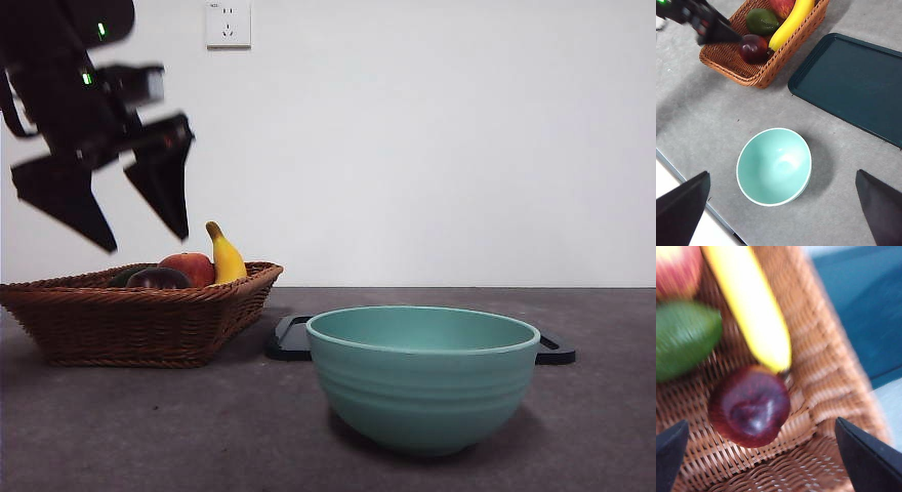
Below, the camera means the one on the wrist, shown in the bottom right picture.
Tell me the horizontal and vertical moves to align the end effector with the banana at column 751, row 303. Round it. left by 1 cm, up by 5 cm
How far forward of the tool tip is the plum at column 749, row 406, along the tool axis? Round it. 4 cm
Forward distance along the approach axis, fingertips to the green oval fruit at column 667, row 340? Round it. 6 cm
Tell me the up/down offset of the green oval fruit at column 667, row 340 relative to the end effector's line of sight in the wrist image. Round it. up by 3 cm
